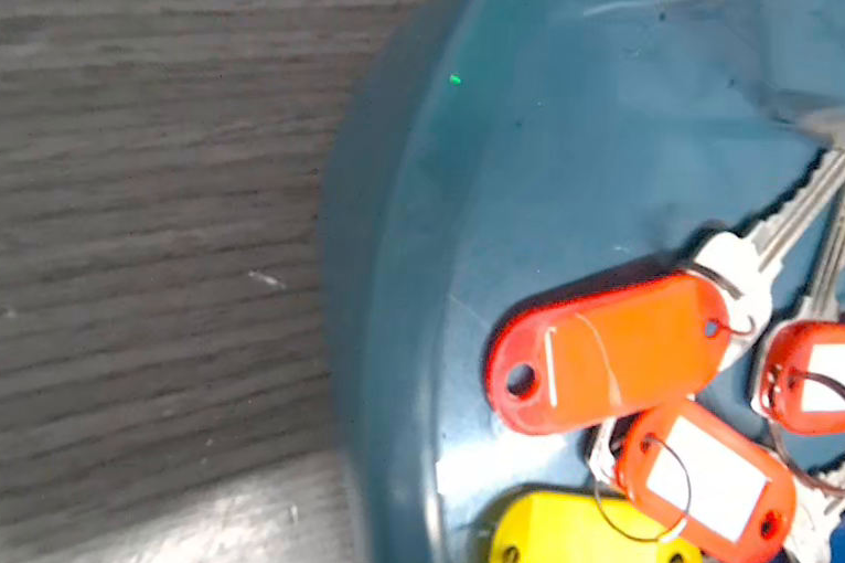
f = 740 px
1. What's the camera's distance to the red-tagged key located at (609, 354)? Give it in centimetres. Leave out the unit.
12.4
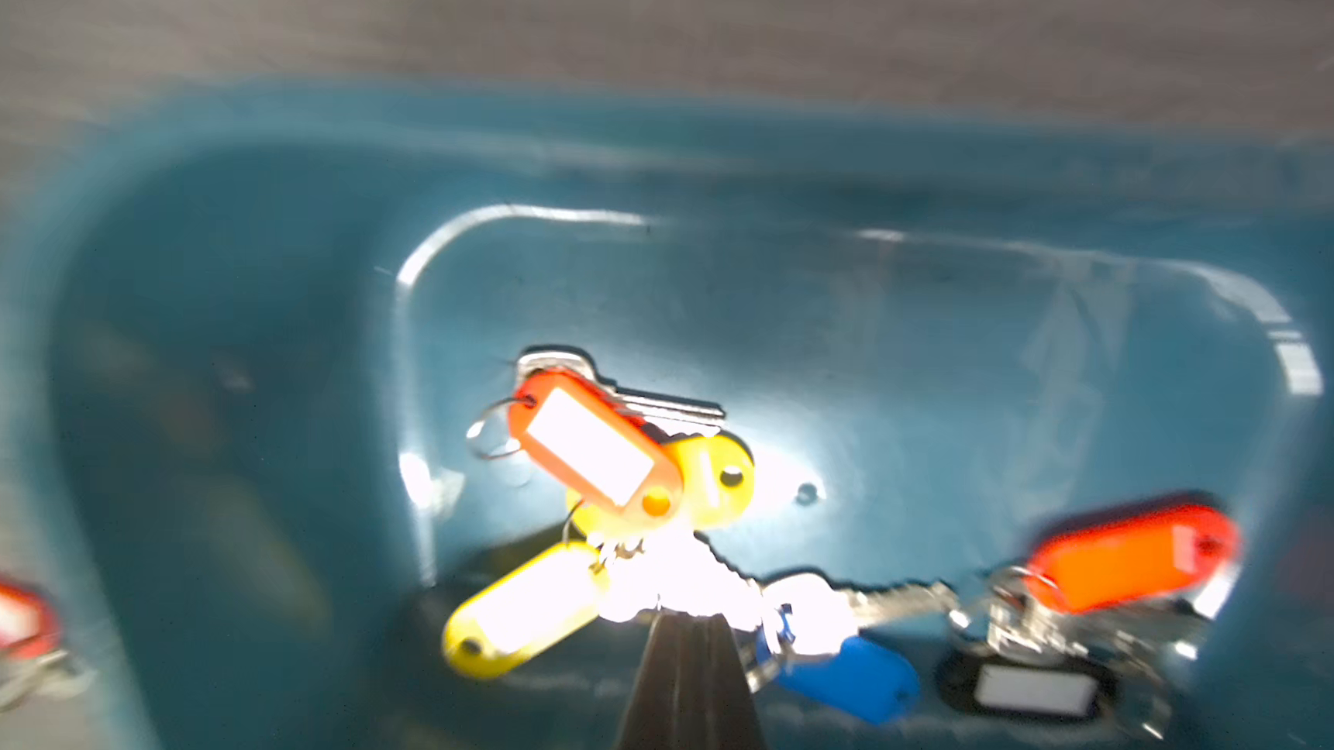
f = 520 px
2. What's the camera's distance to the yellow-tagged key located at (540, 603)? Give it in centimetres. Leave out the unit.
14.3
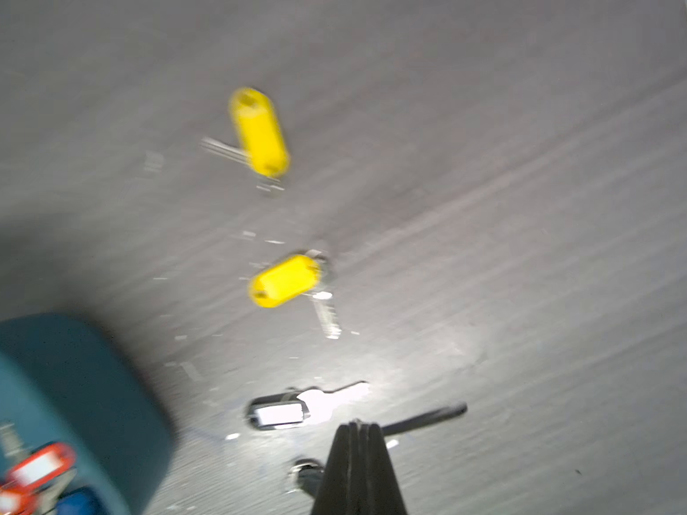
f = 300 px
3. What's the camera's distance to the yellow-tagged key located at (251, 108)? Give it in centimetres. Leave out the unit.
18.5
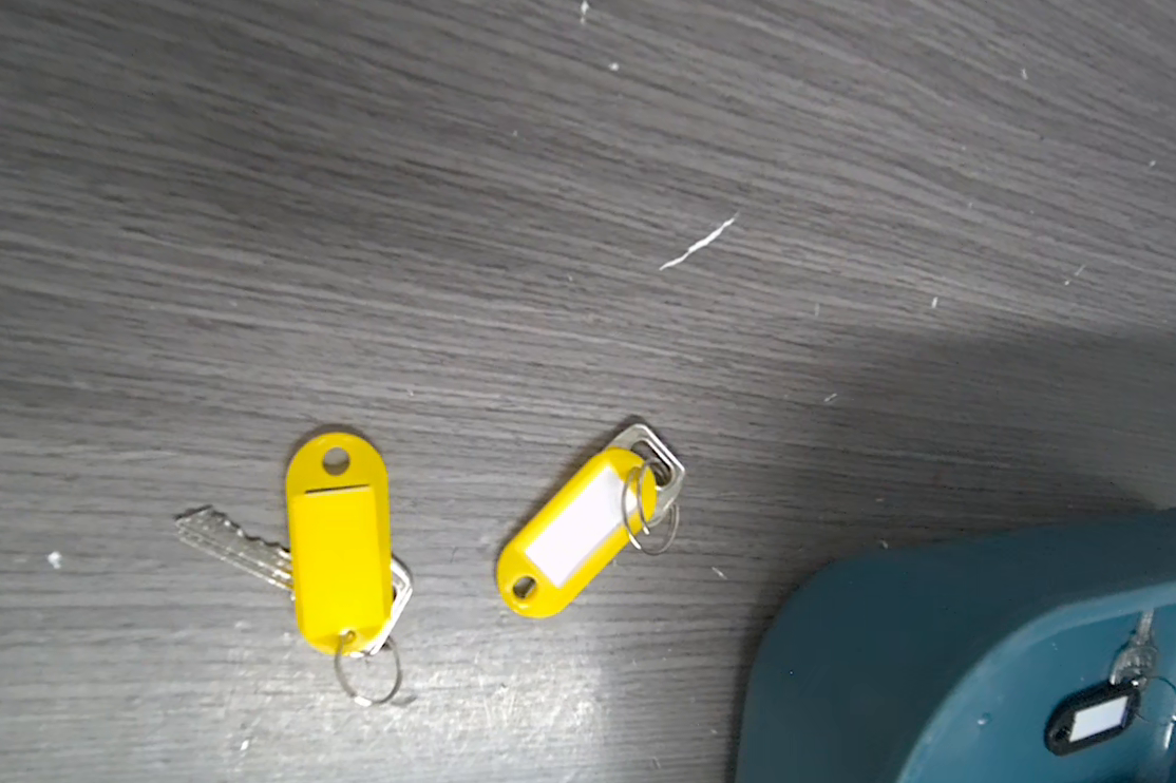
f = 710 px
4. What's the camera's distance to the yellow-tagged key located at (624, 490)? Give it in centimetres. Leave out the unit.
17.8
